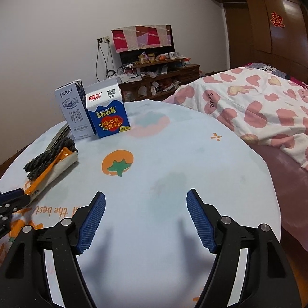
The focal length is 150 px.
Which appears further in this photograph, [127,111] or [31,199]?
[127,111]

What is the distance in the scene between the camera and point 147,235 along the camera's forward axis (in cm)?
13.5

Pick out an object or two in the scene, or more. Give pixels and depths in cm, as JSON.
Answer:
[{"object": "wrapper", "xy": [51, 171], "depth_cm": 19.7}]

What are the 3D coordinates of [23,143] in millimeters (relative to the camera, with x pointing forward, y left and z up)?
(1494, 1891, 162)

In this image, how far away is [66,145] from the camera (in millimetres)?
225

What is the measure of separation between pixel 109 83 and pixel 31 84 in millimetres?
1893

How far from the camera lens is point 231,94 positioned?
577 mm

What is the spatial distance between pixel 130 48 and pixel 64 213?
2.072m

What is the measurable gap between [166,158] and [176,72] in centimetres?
207.9

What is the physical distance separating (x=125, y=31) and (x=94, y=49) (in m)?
0.476

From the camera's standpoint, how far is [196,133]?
0.246 metres

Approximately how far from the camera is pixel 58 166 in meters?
0.206

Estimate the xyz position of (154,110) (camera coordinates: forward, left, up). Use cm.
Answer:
(33.8, 0.0, 10.3)

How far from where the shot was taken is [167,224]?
0.141 m

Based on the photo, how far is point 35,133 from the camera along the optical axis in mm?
1566

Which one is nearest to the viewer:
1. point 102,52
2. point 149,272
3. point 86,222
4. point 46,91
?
point 86,222

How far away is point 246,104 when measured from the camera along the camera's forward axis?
52.0cm

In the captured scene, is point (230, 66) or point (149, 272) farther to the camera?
point (230, 66)
